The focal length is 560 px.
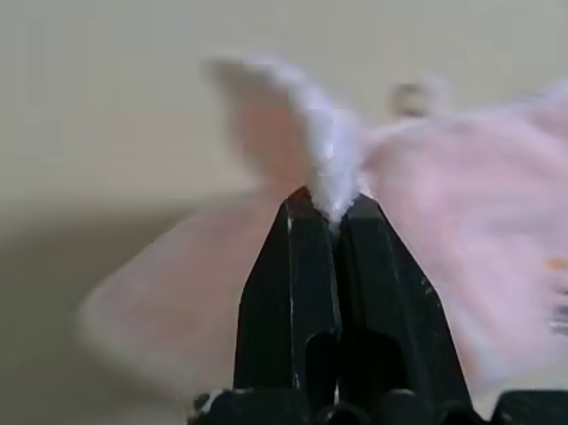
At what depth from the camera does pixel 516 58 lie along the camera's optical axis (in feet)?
1.169

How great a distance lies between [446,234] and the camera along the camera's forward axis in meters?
0.222

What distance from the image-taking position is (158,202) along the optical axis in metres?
0.236

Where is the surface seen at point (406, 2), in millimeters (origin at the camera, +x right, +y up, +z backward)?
(80, 139, -355)

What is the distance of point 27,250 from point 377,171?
5.66 inches

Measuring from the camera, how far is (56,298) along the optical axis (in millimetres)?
205

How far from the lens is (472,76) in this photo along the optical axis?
0.334 meters

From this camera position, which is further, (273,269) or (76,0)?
(76,0)

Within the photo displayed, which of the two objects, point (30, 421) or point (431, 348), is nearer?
point (431, 348)

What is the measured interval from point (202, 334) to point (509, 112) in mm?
184

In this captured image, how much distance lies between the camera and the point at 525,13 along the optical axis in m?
0.388

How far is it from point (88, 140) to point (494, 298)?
0.181 metres

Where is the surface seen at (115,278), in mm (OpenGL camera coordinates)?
(-65, -25, -214)

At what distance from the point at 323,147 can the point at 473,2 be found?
0.314m

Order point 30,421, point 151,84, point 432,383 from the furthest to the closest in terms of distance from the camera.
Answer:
point 151,84 > point 30,421 > point 432,383

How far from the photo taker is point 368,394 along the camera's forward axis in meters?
0.089

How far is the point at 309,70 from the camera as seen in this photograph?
11.76 inches

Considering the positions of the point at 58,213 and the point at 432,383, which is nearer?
the point at 432,383

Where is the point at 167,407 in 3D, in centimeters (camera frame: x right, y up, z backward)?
(-4.1, -6.8, -19.7)

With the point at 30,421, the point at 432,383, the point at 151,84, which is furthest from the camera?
the point at 151,84

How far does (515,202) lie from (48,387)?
19.7 cm

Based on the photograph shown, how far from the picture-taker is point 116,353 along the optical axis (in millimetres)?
200

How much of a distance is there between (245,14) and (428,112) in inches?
4.62
